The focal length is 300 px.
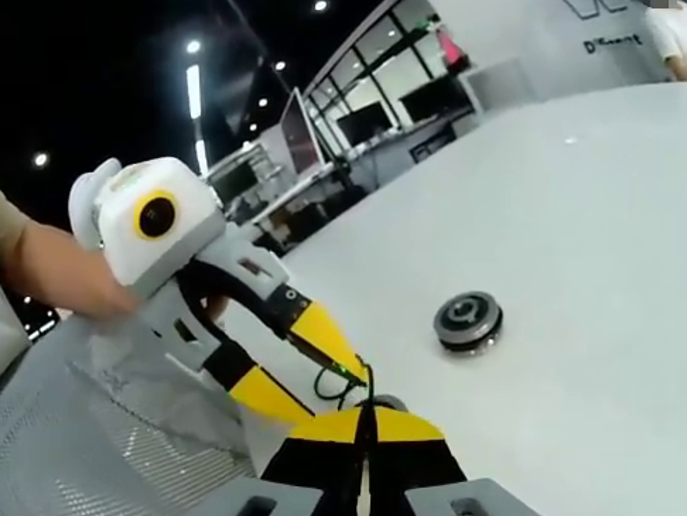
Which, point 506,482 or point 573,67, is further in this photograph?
point 573,67

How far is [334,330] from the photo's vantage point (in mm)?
144

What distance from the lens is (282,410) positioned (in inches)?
4.78

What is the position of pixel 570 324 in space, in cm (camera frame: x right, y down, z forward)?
(12.8, 3.8, 13.1)

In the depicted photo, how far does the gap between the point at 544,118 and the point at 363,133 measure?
205.5cm

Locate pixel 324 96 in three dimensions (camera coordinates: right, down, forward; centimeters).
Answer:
(-33.3, -252.0, 420.5)

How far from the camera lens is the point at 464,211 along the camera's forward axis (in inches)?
13.65

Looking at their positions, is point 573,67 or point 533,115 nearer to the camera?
point 533,115

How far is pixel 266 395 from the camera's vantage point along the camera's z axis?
4.90 inches

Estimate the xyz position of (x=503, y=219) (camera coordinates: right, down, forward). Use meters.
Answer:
(0.164, -0.040, 0.274)

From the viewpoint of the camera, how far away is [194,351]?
0.134 m

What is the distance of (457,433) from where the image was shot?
0.121 m

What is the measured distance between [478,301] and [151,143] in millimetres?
4272

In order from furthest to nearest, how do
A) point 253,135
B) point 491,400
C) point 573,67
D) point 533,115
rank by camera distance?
point 253,135, point 573,67, point 533,115, point 491,400

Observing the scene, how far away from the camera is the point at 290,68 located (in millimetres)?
3624

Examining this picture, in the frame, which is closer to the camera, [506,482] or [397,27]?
[506,482]

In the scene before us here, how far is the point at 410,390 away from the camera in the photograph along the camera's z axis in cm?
16.3

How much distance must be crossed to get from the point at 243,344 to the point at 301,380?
161 mm

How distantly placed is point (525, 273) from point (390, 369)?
4.73 inches

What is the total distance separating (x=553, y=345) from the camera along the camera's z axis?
128 mm

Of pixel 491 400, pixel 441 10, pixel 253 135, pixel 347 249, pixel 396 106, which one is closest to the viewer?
pixel 491 400

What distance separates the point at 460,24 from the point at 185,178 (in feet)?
8.661

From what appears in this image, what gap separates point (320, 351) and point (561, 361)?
125 millimetres
